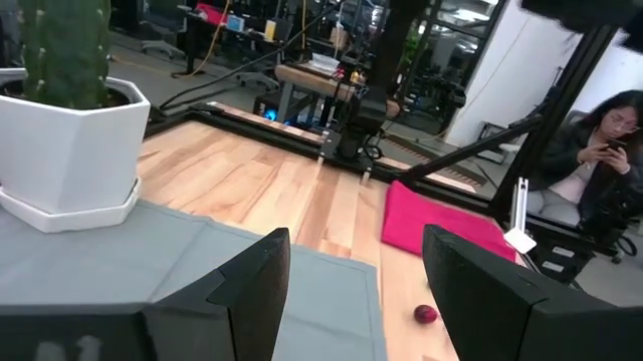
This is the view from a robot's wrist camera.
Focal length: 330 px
From the wrist camera, does the red cherry show up left or right of the gripper?
Answer:
right
In this image, is the white pot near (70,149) less than 60 cm from the tips of the fingers?
Answer:
yes
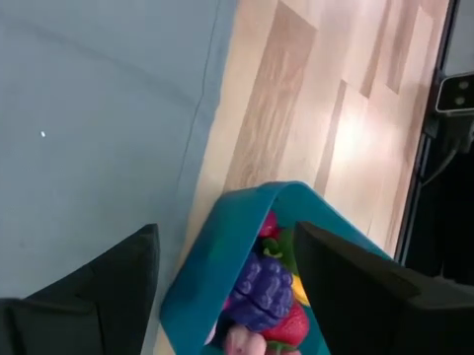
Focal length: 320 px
In this image, is the shallow teal plastic tupperware less than 4 cm from the tips of the fingers?
Answer:
no
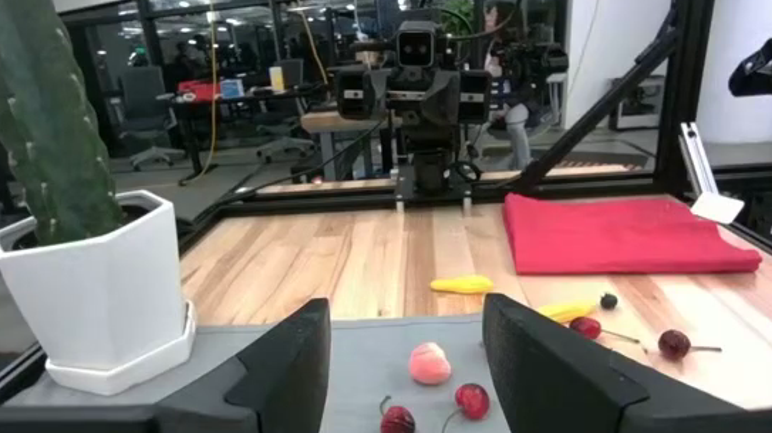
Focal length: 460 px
In this image, is the white pot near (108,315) less than 40 cm from the tips of the fingers?
Answer:
yes
